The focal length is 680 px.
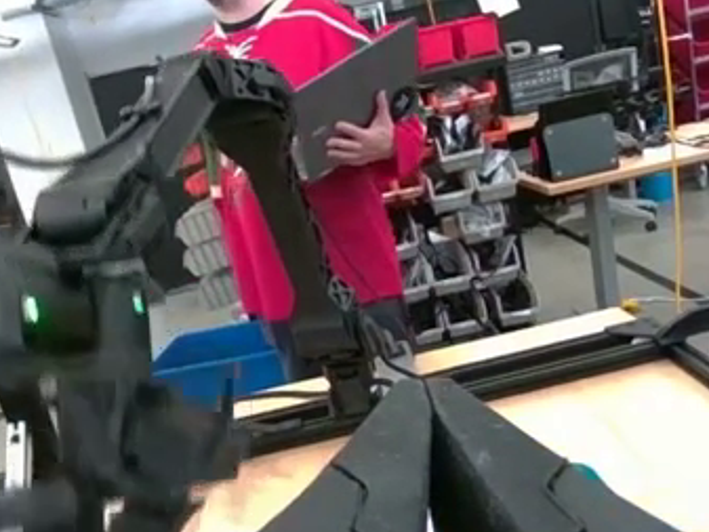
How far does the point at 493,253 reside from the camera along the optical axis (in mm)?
2445

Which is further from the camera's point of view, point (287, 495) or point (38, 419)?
point (38, 419)

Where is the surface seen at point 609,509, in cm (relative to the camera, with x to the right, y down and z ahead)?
(2.4, 2.3, 6.3)

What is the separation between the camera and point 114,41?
16.468ft

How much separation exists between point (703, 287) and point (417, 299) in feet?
5.057

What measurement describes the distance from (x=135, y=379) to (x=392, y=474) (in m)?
0.358

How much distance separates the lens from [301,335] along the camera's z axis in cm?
74.7

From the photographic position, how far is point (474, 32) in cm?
229.9

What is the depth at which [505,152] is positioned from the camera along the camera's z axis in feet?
7.741

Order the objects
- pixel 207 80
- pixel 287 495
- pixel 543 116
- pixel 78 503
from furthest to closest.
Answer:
pixel 543 116
pixel 287 495
pixel 207 80
pixel 78 503

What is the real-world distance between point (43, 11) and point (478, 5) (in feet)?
10.345

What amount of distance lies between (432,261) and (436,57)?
2.281ft

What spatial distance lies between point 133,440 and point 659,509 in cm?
41.0

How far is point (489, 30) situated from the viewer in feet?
7.555

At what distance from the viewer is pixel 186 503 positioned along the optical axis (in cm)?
42.0

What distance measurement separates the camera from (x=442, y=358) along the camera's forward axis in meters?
0.909

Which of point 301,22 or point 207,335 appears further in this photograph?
point 207,335

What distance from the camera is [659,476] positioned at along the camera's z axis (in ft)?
1.898

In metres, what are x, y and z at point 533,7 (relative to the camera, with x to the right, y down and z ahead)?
(1.286, -1.857, 4.976)

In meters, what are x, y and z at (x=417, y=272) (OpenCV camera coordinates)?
(0.223, 0.025, 2.430)

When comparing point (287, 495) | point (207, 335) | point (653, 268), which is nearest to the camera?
point (287, 495)

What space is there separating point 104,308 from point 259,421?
450 mm

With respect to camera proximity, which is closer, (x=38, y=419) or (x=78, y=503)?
(x=78, y=503)
